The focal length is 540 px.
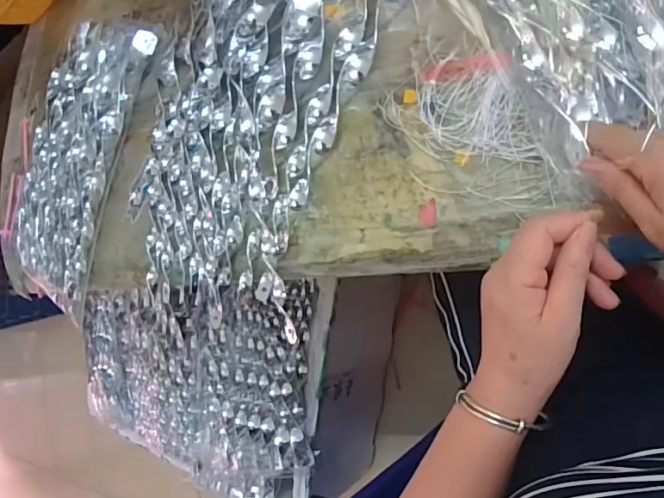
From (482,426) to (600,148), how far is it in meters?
0.176

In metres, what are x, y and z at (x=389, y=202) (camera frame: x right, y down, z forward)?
(0.041, -0.034, 0.384)

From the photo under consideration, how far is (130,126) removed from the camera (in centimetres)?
52.9

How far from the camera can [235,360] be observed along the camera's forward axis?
806 mm

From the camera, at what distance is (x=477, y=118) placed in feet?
1.154

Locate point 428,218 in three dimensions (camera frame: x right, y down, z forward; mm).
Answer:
(68, -21, 370)

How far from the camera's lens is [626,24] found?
0.928 feet

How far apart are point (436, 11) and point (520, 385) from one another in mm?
278

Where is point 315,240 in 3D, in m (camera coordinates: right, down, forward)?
(-0.013, -0.006, 0.407)

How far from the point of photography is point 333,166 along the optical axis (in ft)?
1.332

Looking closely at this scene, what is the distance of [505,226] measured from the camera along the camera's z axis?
33.7cm

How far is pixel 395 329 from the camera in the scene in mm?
1047

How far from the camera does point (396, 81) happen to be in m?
0.385

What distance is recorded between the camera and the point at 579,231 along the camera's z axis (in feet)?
0.901
